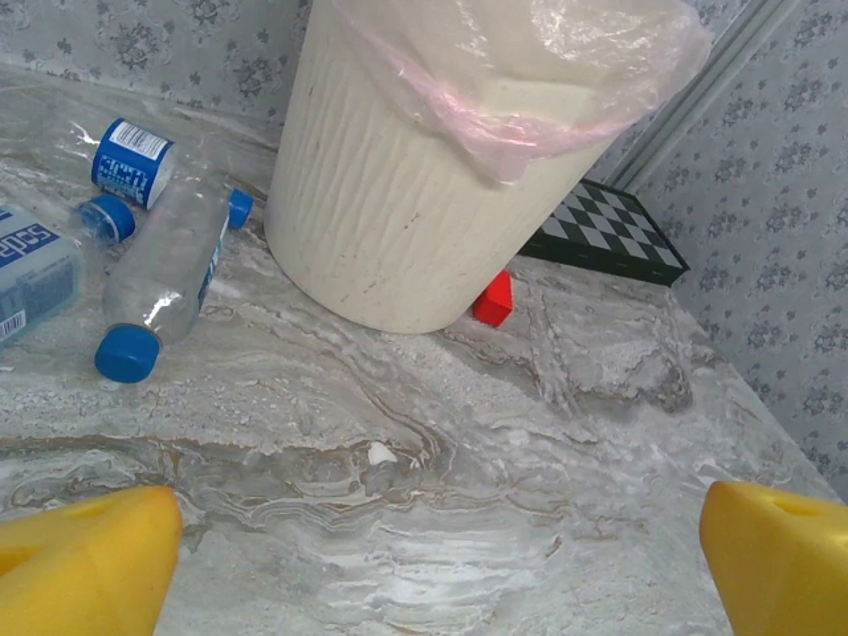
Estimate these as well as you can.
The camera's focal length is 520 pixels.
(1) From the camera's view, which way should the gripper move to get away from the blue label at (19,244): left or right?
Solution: right
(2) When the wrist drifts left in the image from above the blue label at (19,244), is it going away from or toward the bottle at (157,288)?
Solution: away from
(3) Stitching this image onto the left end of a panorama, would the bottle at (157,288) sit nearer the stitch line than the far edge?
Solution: no
